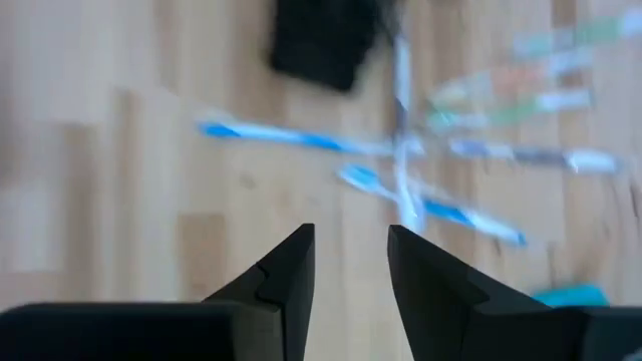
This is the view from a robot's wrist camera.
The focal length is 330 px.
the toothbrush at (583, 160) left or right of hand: Right.
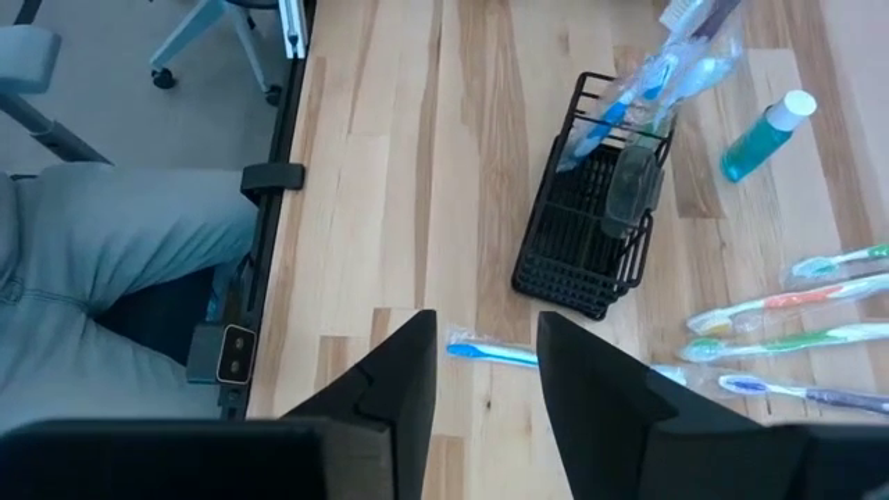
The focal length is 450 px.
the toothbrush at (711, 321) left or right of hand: Right.
